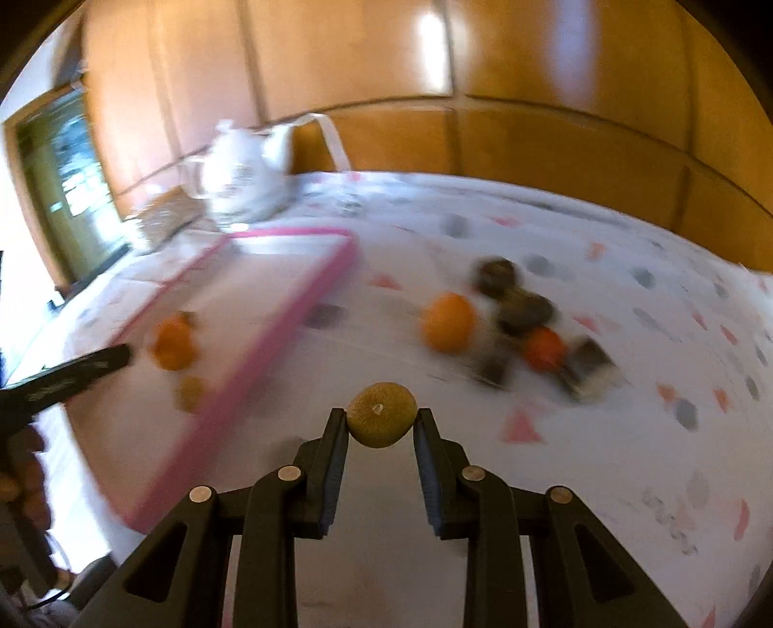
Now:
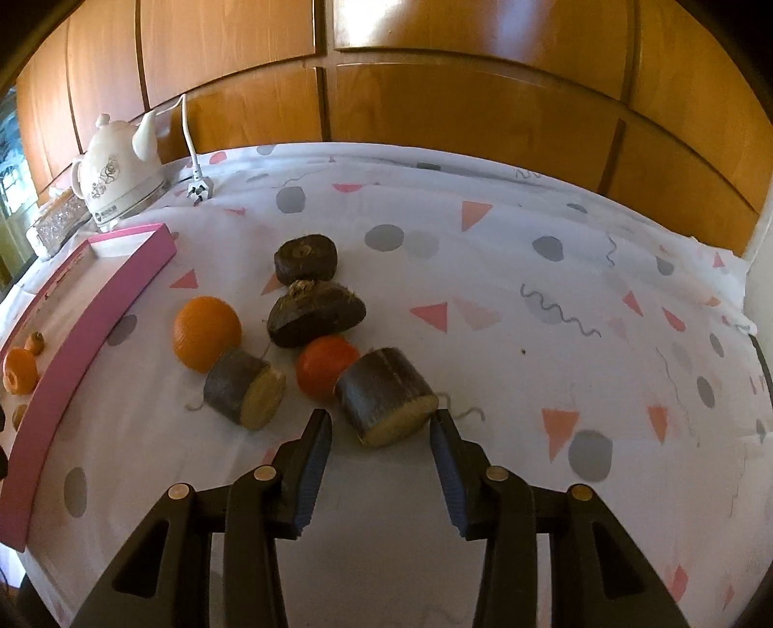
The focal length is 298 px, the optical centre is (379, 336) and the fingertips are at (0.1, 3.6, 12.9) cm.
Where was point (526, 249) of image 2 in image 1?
[630, 279]
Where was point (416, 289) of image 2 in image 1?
[569, 303]
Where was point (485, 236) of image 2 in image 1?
[604, 269]
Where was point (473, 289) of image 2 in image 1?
[604, 306]
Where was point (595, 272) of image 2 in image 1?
[674, 297]
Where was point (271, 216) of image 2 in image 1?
[440, 238]
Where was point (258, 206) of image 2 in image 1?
[424, 228]
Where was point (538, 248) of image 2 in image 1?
[637, 279]
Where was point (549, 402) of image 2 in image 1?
[659, 379]
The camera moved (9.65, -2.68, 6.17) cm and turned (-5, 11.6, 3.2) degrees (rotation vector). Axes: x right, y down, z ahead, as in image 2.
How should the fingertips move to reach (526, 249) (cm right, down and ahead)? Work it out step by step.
Same point in image 1: (630, 279)
Lens distortion: too large to triangulate
Depth ≈ 21.7 cm
Right of the camera ≈ 12.1 cm
Down from the camera ≈ -7.2 cm
Offset = (right, down, depth) − fingertips = (12.1, -7.2, 21.7) − (0.1, 3.6, 12.9) = (12.0, -10.8, 8.8) cm
Would the fingertips close on that exact spot? no
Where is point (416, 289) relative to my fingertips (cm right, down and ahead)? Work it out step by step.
Same point in image 1: (569, 303)
Lens distortion: too large to triangulate
Depth ≈ 18.8 cm
Right of the camera = (x − centre x) × depth / focal length = (416 − 379) × 18.8 / 298 = 2.3 cm
Down from the camera = (y − centre y) × depth / focal length = (289 − 336) × 18.8 / 298 = -3.0 cm
Offset = (right, down, depth) − fingertips = (2.3, -3.0, 18.8) − (0.1, 3.6, 12.9) = (2.2, -6.6, 5.9) cm
Would the fingertips close on that exact spot? no
